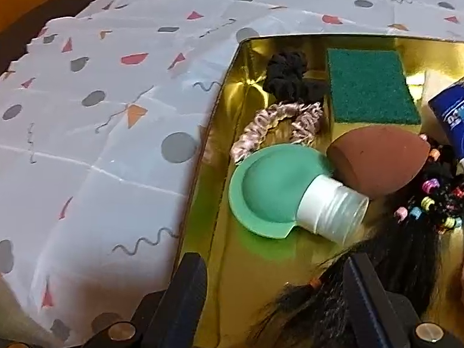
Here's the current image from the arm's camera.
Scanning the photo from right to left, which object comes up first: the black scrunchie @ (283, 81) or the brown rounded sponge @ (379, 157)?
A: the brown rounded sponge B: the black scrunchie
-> A
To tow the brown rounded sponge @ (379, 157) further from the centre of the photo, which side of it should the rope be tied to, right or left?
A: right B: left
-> A
